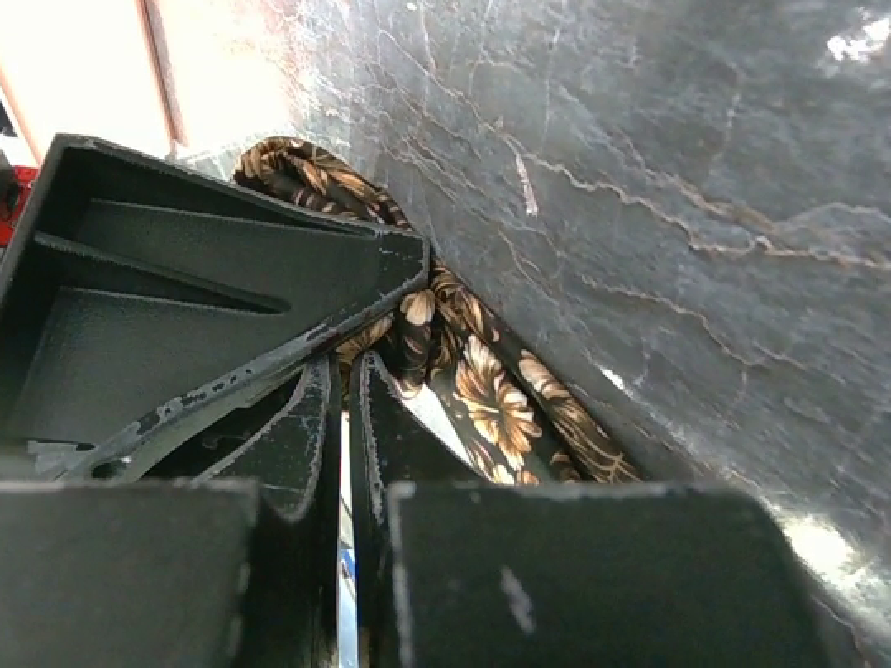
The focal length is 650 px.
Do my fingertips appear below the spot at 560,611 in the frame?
No.
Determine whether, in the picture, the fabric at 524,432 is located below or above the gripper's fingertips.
The fabric at 524,432 appears below the gripper's fingertips in the picture.
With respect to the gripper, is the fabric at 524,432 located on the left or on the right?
Right, I think.
